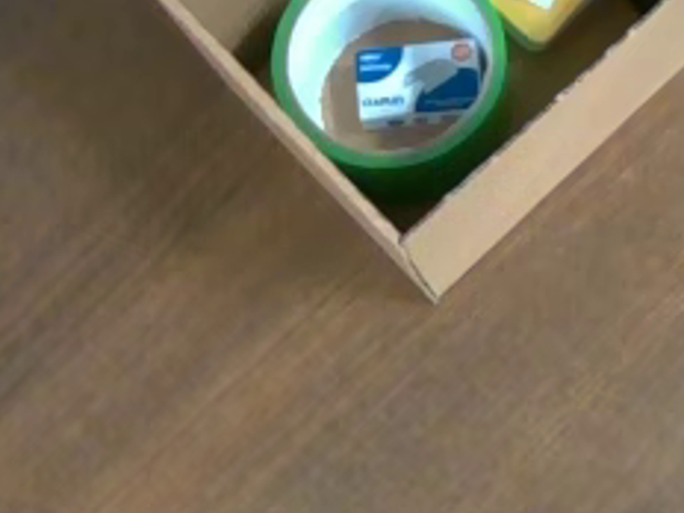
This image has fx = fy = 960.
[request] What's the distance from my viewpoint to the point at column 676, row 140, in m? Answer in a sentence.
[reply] The point at column 676, row 140 appears at a camera distance of 0.390 m.
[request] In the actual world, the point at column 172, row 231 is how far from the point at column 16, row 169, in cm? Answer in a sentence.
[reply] The real-world distance between the point at column 172, row 231 and the point at column 16, row 169 is approximately 7.7 cm.
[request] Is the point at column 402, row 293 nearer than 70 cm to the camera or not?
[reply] Yep
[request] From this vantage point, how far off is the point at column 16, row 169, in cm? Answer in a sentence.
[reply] The point at column 16, row 169 sits 45.1 cm from the camera.
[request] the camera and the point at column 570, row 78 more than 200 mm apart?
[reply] Yep
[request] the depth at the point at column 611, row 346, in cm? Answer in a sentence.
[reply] From where the picture was taken, the point at column 611, row 346 is about 37.8 cm away.
